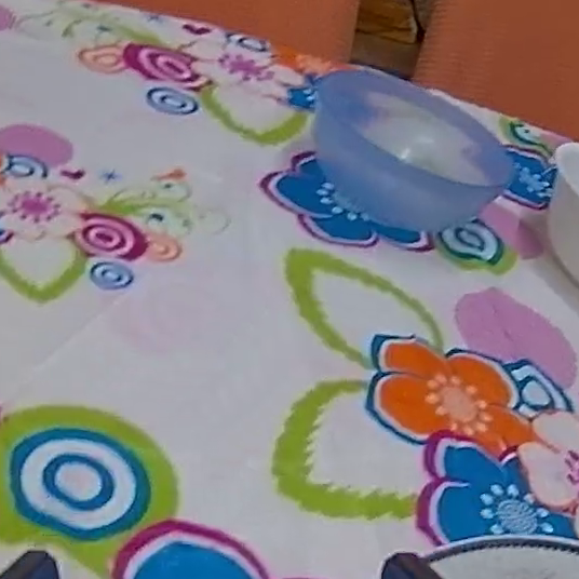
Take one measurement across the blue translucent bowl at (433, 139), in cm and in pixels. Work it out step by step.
Actual size ≈ 8.7 cm
Edges: (316, 110), (490, 202)
Size in pixels = √((490 - 316)² + (202 - 110)²) = 197 px
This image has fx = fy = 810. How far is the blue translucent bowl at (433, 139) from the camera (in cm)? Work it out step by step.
Depth = focal length · actual size / size in pixels = 810 · 8.7 / 197 = 35.8 cm
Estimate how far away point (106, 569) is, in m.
0.199
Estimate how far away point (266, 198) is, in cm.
34.8
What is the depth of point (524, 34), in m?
0.900
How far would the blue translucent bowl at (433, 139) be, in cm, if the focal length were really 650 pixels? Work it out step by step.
Depth = focal length · actual size / size in pixels = 650 · 8.7 / 197 = 28.7 cm
